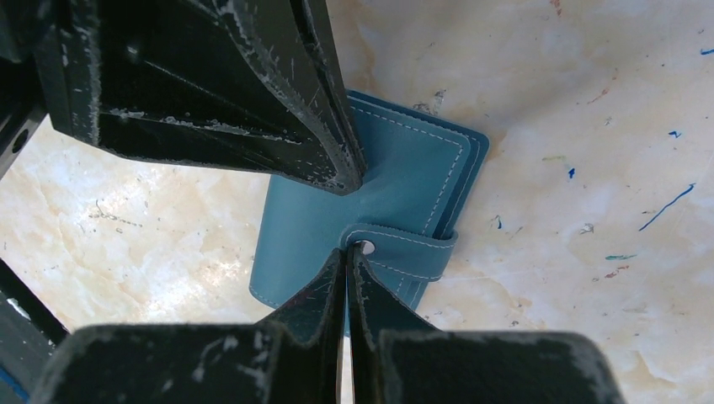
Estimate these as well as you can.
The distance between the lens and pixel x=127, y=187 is 18.5cm.
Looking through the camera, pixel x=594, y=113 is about 13.4cm away.
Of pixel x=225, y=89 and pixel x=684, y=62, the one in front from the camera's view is pixel x=225, y=89.
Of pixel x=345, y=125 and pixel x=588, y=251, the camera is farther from pixel x=588, y=251.
